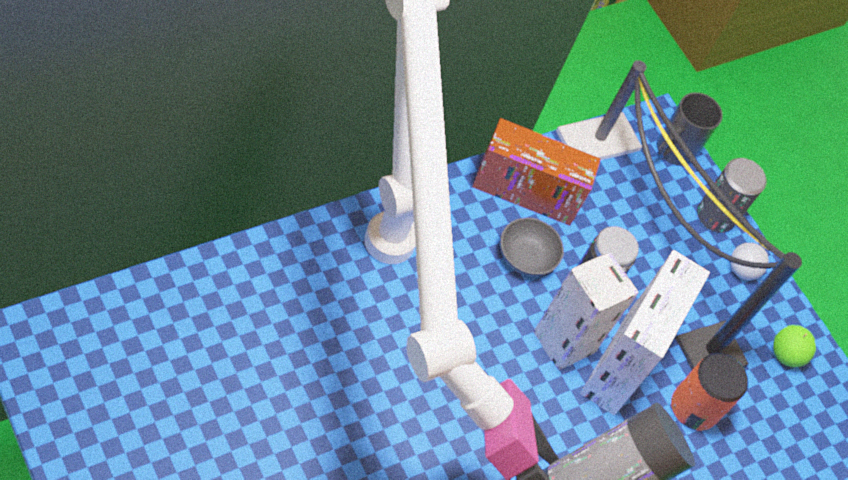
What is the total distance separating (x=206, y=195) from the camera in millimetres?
2251

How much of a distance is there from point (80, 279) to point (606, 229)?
97.0 centimetres

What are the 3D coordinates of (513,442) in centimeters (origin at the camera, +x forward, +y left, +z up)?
(151.2, -10.3, -23.3)

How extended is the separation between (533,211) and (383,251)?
0.265 m

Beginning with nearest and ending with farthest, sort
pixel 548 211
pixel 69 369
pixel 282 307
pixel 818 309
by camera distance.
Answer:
pixel 69 369 → pixel 282 307 → pixel 548 211 → pixel 818 309

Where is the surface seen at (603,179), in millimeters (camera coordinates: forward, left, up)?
(2069, -283, 95)

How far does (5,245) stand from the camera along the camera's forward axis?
2.086 m

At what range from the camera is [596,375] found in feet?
5.937

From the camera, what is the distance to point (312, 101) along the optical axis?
215.4cm

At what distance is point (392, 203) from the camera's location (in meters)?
1.788

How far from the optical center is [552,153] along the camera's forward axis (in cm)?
194.1

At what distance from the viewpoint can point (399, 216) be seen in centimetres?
182.5

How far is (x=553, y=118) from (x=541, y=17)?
105.4 cm

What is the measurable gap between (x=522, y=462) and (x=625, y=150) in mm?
722

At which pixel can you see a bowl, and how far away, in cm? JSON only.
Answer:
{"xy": [531, 246], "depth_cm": 197.2}

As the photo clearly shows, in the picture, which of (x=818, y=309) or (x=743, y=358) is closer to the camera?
(x=743, y=358)

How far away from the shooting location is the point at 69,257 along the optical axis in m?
2.211

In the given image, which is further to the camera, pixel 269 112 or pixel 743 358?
pixel 269 112
